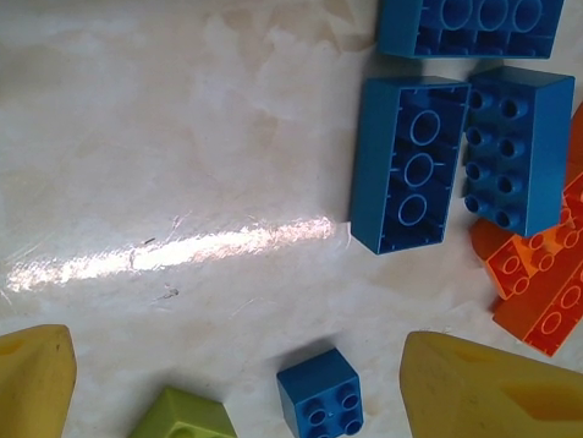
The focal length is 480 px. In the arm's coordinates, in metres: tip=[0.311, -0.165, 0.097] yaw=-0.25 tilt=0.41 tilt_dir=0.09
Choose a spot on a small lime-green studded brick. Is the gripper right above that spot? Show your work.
Small lime-green studded brick: pixel (185, 430)
Going straight down, the gripper lands at: (148, 203)
Error right in the image: about 0.006 m
Error up in the image: about -0.088 m
Image right, in the arm's axes = (cos(yaw), sin(yaw)) = (cos(-0.25), sin(-0.25)) = (0.969, -0.247)
Image up, in the arm's axes = (-sin(yaw), cos(yaw)) = (0.247, 0.969)
Move = error right * image right + error up * image up = 0.006 * (0.969, -0.247) + (-0.088) * (0.247, 0.969) = (-0.016, -0.087) m
New position = tip + move = (0.311, -0.165) + (-0.016, -0.087) = (0.295, -0.252) m
Length of the move = sqrt((-0.016)^2 + (-0.087)^2) = 0.088 m
Lined up (within 0.02 m)? 0.088 >= 0.02, so no
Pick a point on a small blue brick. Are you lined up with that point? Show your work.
Small blue brick: pixel (320, 387)
Going straight down, the gripper lands at: (148, 203)
Error right in the image: about 0.066 m
Error up in the image: about -0.088 m
Image right, in the arm's axes = (cos(yaw), sin(yaw)) = (cos(-0.25), sin(-0.25)) = (0.969, -0.247)
Image up, in the arm's axes = (-sin(yaw), cos(yaw)) = (0.247, 0.969)
Move = error right * image right + error up * image up = 0.066 * (0.969, -0.247) + (-0.088) * (0.247, 0.969) = (0.042, -0.102) m
New position = tip + move = (0.311, -0.165) + (0.042, -0.102) = (0.353, -0.267) m
Length of the move = sqrt(0.042^2 + (-0.102)^2) = 0.110 m
Lined up (within 0.02 m)? 0.110 >= 0.02, so no
